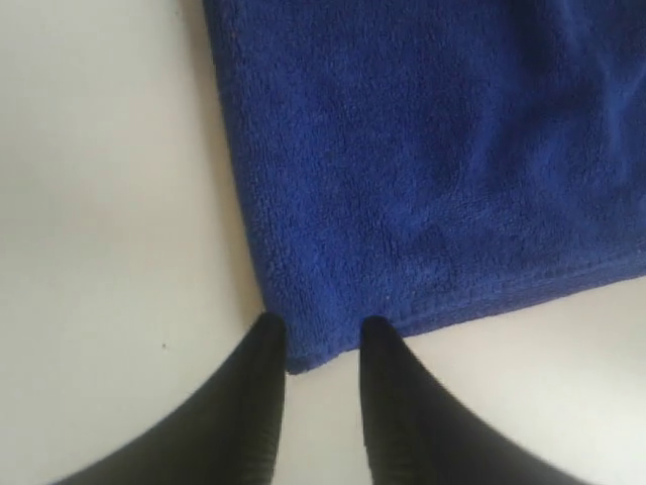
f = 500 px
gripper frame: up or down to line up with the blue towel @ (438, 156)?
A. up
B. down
A.
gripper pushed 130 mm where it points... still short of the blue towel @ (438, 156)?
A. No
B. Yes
A.
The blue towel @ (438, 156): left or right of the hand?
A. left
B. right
B.
